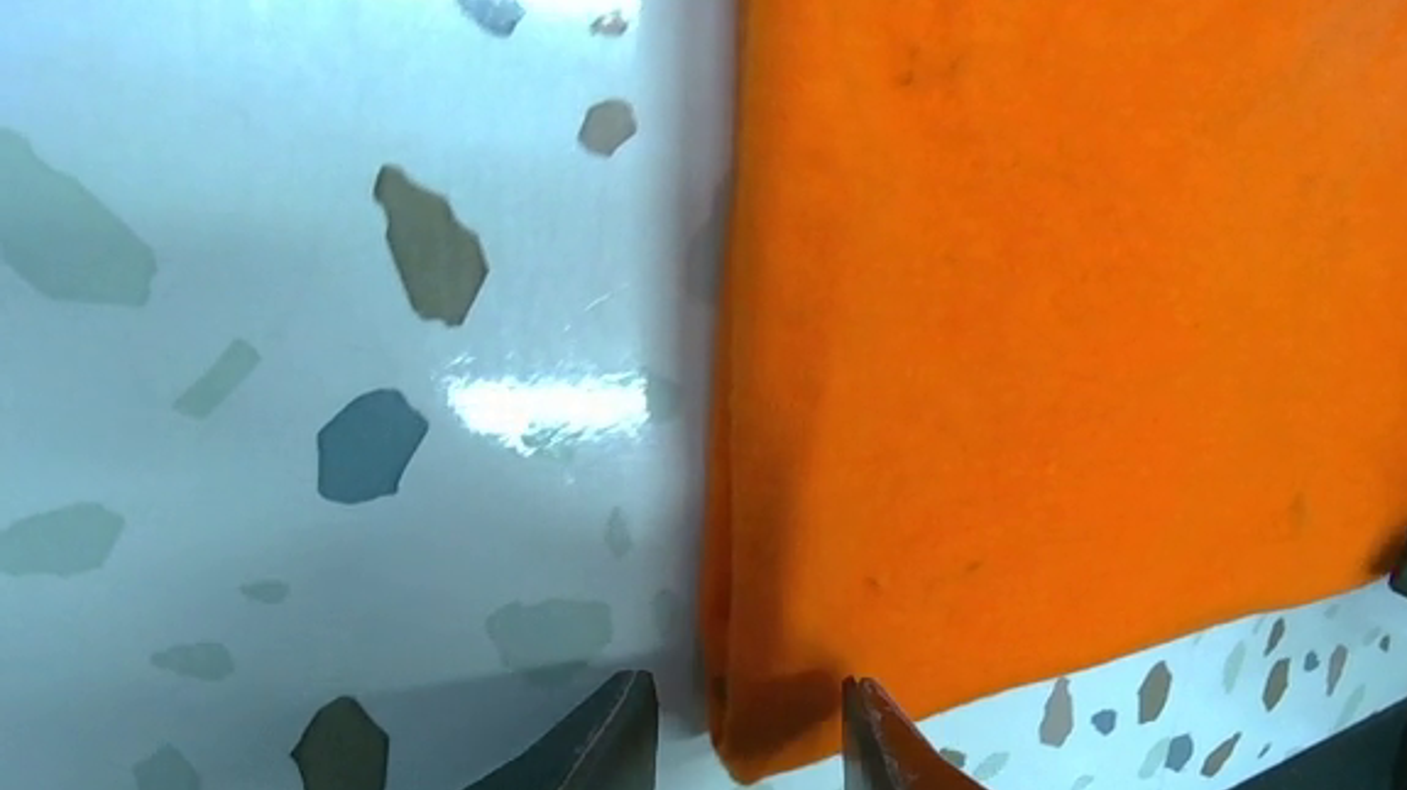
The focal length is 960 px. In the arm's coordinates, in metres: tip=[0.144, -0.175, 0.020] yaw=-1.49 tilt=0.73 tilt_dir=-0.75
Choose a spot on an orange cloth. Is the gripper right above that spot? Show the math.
Orange cloth: pixel (1102, 214)
Going straight down, the gripper lands at: (730, 677)
Gap right in the image ≈ 0.077 m
Gap up in the image ≈ 0.069 m
Image right, in the arm's axes = (cos(yaw), sin(yaw)) = (cos(-1.49), sin(-1.49)) = (0.081, -0.997)
Image up, in the arm's axes = (-sin(yaw), cos(yaw)) = (0.997, 0.081)
Move = gap right * image right + gap up * image up = 0.077 * (0.081, -0.997) + 0.069 * (0.997, 0.081) = (0.075, -0.071) m
New position = tip + move = (0.144, -0.175) + (0.075, -0.071) = (0.219, -0.246) m
Distance to move = sqrt(0.075^2 + (-0.071)^2) = 0.103 m
Lined up (within 0.02 m)? 0.103 >= 0.02, so no
